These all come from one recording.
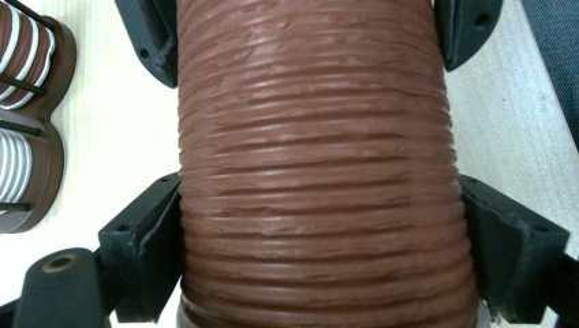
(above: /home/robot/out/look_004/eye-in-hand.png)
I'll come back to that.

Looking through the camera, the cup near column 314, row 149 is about 2.1 inches away.
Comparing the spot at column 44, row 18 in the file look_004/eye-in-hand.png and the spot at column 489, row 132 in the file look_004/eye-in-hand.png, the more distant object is the spot at column 44, row 18 in the file look_004/eye-in-hand.png.
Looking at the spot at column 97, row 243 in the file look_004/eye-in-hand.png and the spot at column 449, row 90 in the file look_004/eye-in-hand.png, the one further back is the spot at column 97, row 243 in the file look_004/eye-in-hand.png.
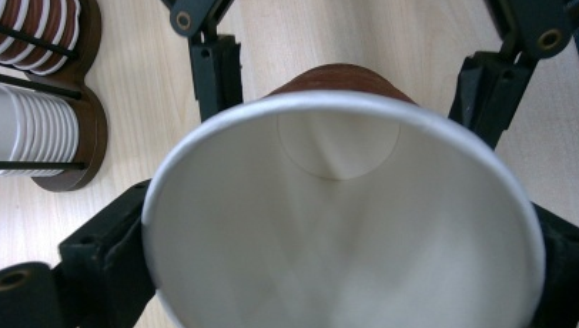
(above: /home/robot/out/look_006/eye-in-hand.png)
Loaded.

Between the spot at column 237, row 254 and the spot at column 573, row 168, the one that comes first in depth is the spot at column 237, row 254.
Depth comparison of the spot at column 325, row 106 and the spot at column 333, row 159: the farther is the spot at column 333, row 159.
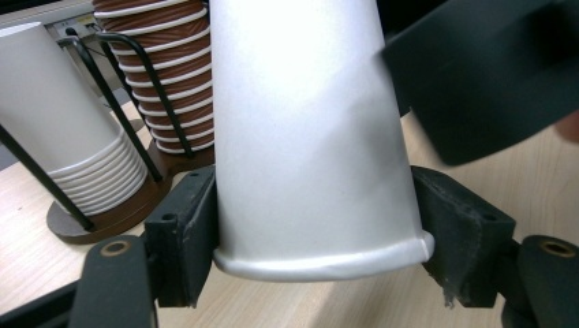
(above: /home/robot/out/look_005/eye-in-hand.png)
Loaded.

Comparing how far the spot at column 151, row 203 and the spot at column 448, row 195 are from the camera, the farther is the spot at column 151, row 203.
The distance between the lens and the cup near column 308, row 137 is 2.6 inches.
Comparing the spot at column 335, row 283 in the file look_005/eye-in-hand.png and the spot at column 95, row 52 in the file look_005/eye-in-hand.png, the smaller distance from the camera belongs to the spot at column 335, row 283 in the file look_005/eye-in-hand.png.
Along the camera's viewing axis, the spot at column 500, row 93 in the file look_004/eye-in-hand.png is 5.9 inches out.
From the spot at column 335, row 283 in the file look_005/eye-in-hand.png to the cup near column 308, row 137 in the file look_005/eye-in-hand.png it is 5.4 inches.
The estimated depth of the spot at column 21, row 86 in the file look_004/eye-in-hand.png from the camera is 9.7 inches.
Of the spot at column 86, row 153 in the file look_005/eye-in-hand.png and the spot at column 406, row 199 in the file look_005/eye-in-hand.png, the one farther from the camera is the spot at column 86, row 153 in the file look_005/eye-in-hand.png.
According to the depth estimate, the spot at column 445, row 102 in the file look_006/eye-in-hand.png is 7.5 inches from the camera.
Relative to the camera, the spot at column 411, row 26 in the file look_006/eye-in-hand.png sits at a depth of 7.8 inches.
